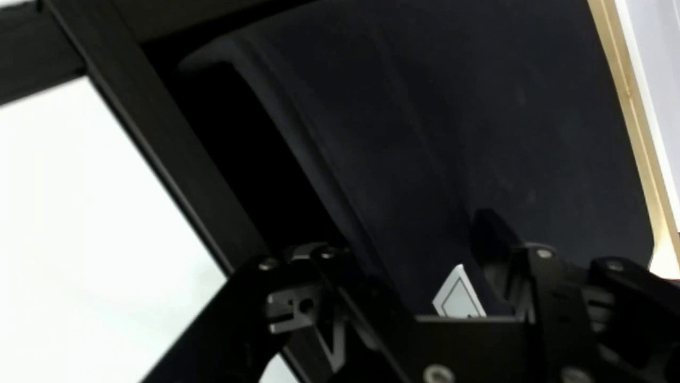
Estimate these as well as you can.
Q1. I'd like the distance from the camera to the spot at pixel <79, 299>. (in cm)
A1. 12 centimeters

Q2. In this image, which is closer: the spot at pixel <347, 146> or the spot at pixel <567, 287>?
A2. The spot at pixel <567, 287>

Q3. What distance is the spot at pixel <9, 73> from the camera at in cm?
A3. 11 centimeters

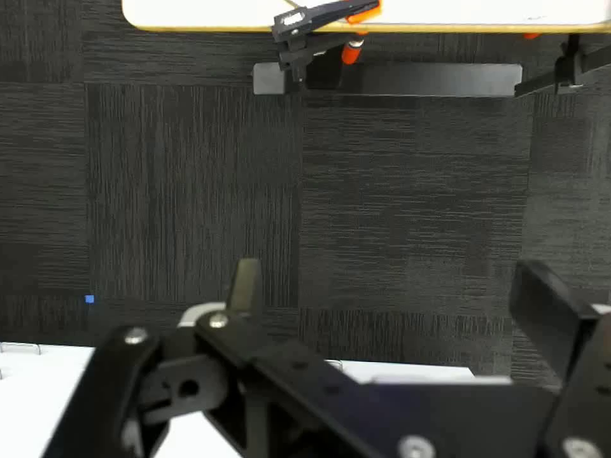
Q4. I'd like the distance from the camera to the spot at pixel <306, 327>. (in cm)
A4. 140 centimeters

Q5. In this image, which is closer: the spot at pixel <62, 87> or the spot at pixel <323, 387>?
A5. The spot at pixel <323, 387>

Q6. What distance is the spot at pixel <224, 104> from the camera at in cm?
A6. 132 centimeters

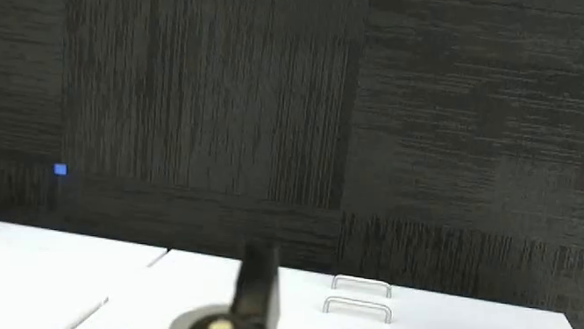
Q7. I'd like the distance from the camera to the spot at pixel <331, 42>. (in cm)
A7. 133 centimeters

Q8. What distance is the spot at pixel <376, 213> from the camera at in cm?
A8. 138 centimeters

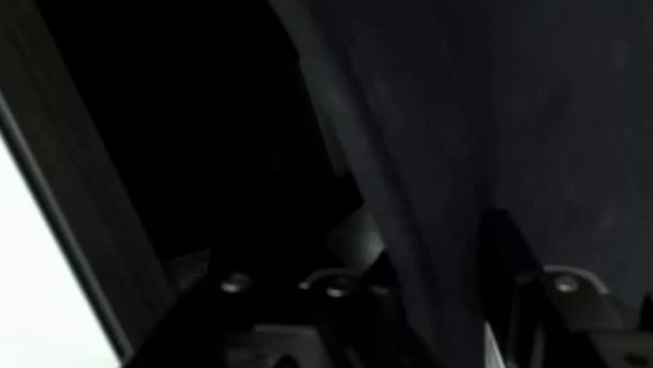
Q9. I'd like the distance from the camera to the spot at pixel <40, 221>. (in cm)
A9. 15 centimeters

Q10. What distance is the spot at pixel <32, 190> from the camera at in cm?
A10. 15 centimeters

